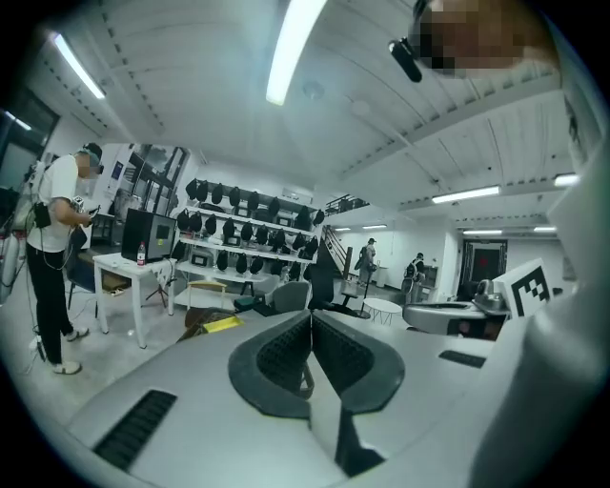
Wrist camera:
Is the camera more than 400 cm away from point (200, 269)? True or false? false
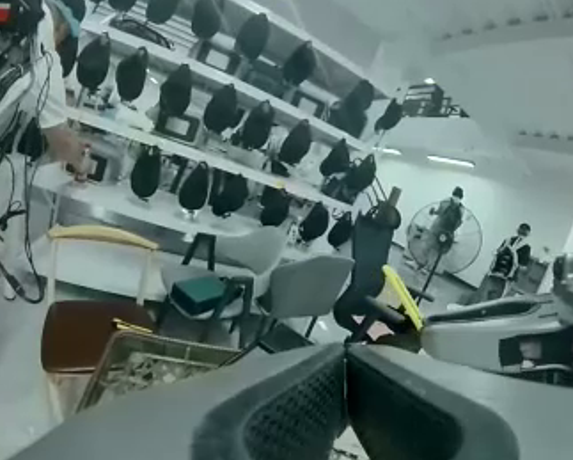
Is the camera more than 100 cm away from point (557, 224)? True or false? true
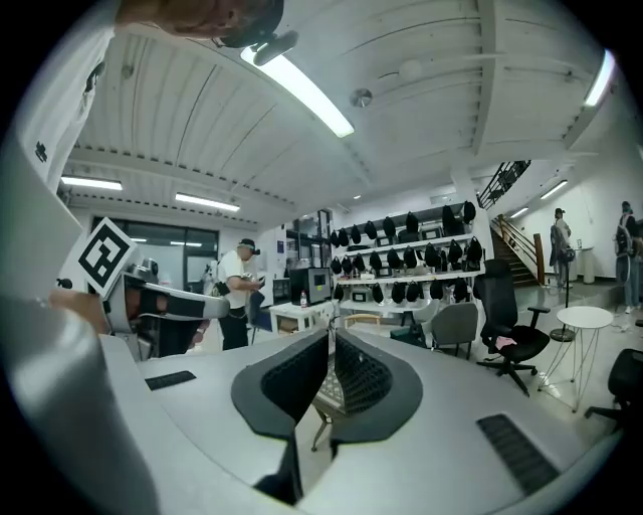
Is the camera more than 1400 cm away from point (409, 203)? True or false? false
